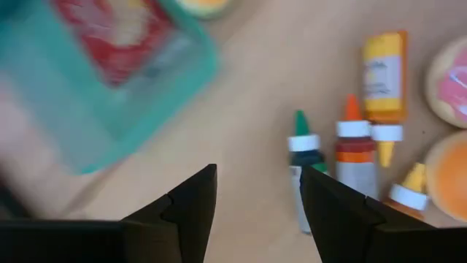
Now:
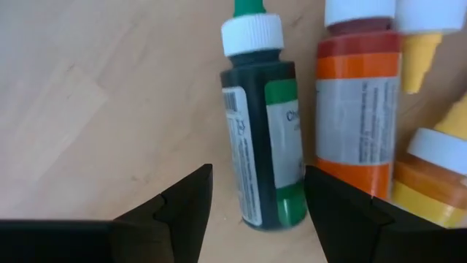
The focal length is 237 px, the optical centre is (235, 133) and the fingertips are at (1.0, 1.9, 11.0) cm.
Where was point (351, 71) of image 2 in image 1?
[351, 159]
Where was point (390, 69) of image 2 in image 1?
[370, 159]
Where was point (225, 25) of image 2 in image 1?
[291, 138]
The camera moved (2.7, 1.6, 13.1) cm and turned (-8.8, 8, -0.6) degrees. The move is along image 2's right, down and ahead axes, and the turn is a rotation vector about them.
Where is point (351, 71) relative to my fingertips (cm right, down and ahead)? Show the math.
Same point in image 1: (351, 159)
Lens distortion: small
Corrected for the turn = (351, 159) rotated by (8.8, -8, 0.6) degrees = (312, 123)
Parallax in y = 123 - 71 = 52 px
Pixels from centre = 123 - 133 = -10 px
Depth = (focal length · move down - pixels from centre · move ahead) / parallax = (237 · 1.6 - (-10) · 13.1) / 52 = (379.2 - (-131)) / 52 = 510.2 / 52 = 9.8 cm
Right of the camera = (x - centre x) · depth / focal length = (351 - 235) · 9.8 / 237 = 4.8 cm
Down from the camera = (y - centre y) · depth / focal length = (71 - 133) · 9.8 / 237 = -2.6 cm
From the fingertips = (right, down, depth) - fingertips = (4.8, -2.6, 9.8) - (1.0, 1.9, 11.0) = (3.8, -4.5, -1.2) cm
Would the fingertips close on that exact spot? no
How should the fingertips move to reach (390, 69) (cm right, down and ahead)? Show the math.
Same point in image 1: (370, 159)
Lens distortion: small
Corrected for the turn = (370, 159) rotated by (8.8, -8, 0.6) degrees = (328, 123)
Parallax in x = 328 - 390 = -62 px
Pixels from centre = 328 - 235 = 93 px
Depth = (focal length · move right - pixels from centre · move ahead) / parallax = (237 · 2.7 - 93 · 13.1) / (-62) = (639.9 - 1218.3) / (-62) = -578.4 / (-62) = 9.3 cm
Right of the camera = (x - centre x) · depth / focal length = (390 - 235) · 9.3 / 237 = 6.1 cm
Down from the camera = (y - centre y) · depth / focal length = (69 - 133) · 9.3 / 237 = -2.5 cm
From the fingertips = (right, down, depth) - fingertips = (6.1, -2.5, 9.3) - (1.0, 1.9, 11.0) = (5.1, -4.4, -1.7) cm
Would the fingertips close on that exact spot? no
